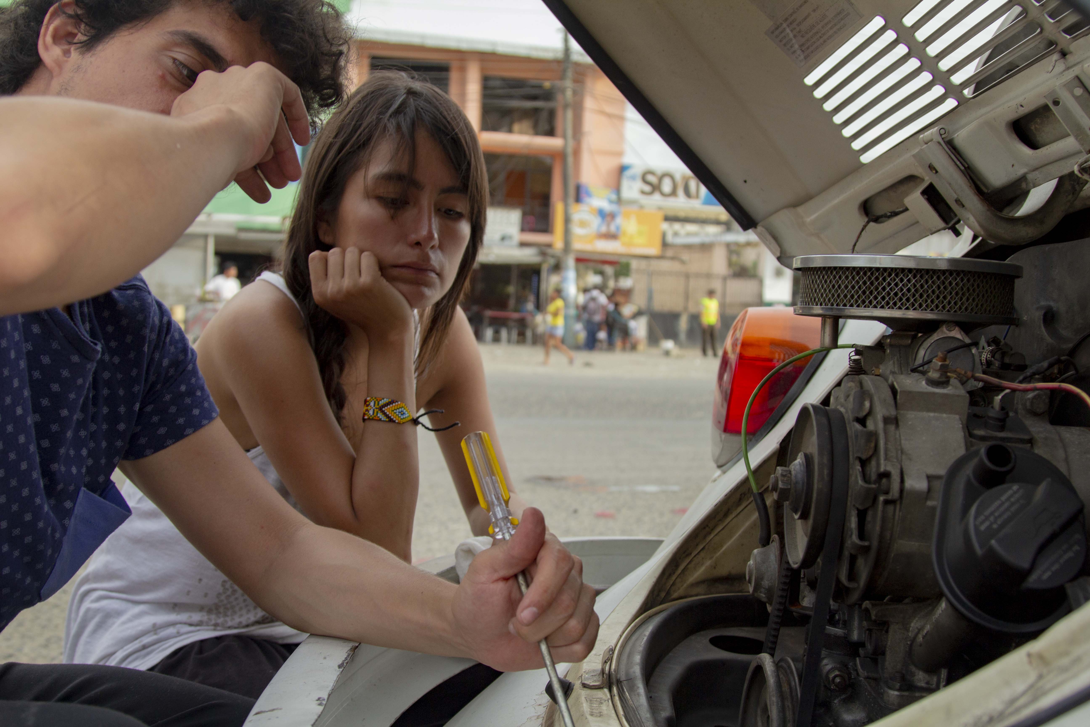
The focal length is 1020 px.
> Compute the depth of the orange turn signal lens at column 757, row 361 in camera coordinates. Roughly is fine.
about 111 centimeters
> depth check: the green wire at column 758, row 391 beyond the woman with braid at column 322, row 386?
no
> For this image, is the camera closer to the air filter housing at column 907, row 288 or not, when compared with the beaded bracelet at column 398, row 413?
yes
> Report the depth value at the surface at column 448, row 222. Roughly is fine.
about 126 centimeters
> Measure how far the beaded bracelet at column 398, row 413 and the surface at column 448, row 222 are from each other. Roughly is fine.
about 24 centimeters
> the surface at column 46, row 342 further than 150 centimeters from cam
no
